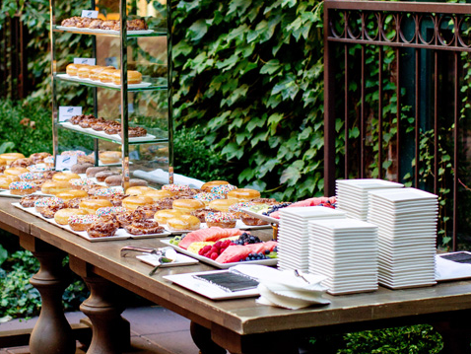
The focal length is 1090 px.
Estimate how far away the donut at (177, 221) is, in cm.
445.7
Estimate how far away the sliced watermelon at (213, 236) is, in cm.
414.8
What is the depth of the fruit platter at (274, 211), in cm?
453.9
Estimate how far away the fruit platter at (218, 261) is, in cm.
399.6
